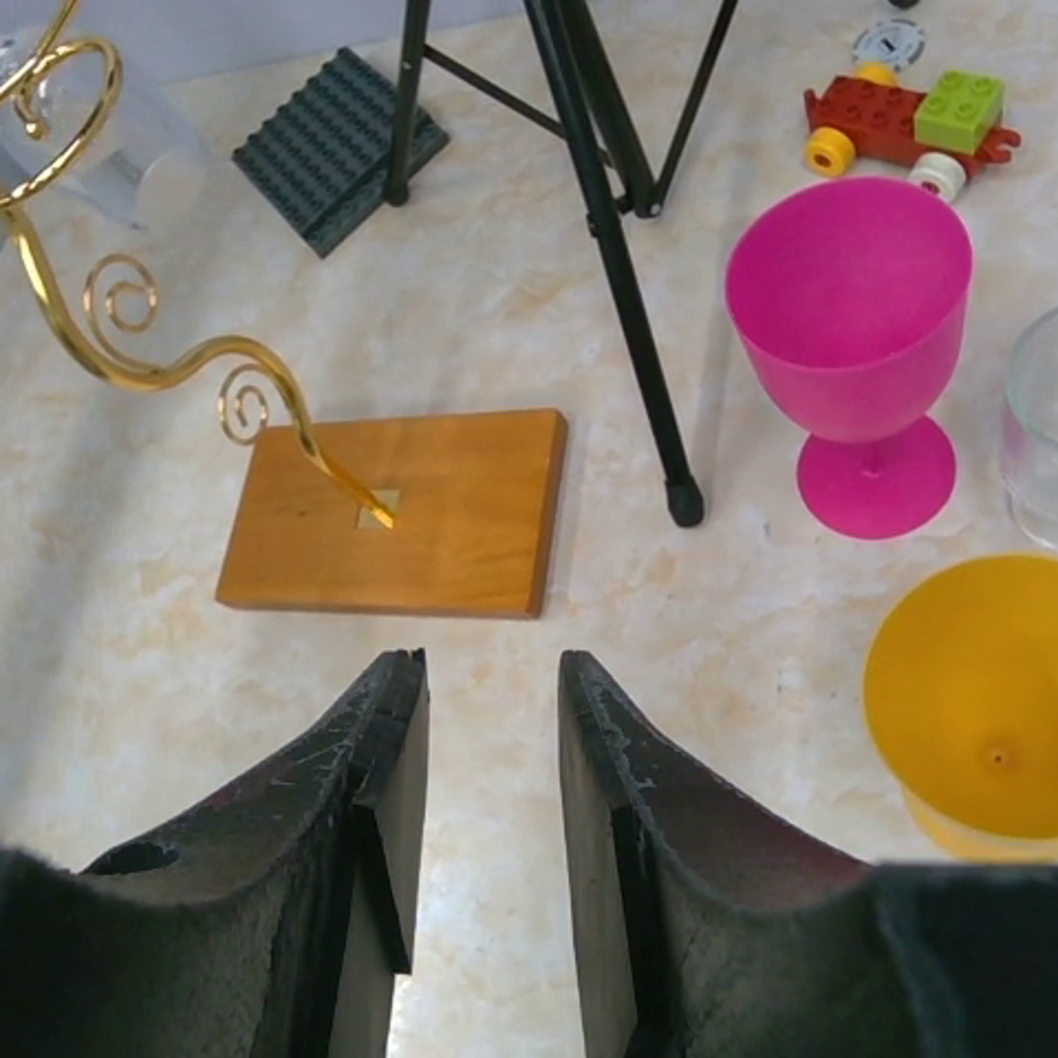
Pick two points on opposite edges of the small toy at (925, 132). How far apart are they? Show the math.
Actual size ≈ 11.2 cm
Endpoints: (807, 120), (1019, 143)
Size in pixels = √((1019 - 807)² + (143 - 120)²) = 213 px
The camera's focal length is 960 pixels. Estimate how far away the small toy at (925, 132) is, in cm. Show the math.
Depth = focal length × actual size / size in pixels = 960 × 11.2 / 213 = 50.5 cm
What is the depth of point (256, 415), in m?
0.661
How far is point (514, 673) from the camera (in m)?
0.514
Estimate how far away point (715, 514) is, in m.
0.502
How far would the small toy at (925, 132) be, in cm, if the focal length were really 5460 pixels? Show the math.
Depth = focal length × actual size / size in pixels = 5460 × 11.2 / 213 = 287.1 cm
